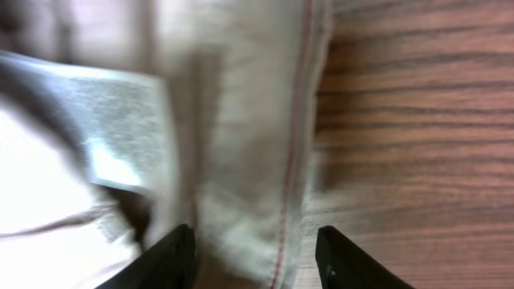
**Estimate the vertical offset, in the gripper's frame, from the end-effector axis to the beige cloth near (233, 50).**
63mm up.

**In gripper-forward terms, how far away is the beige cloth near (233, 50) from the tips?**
23mm.

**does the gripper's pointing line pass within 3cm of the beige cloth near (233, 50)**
No.

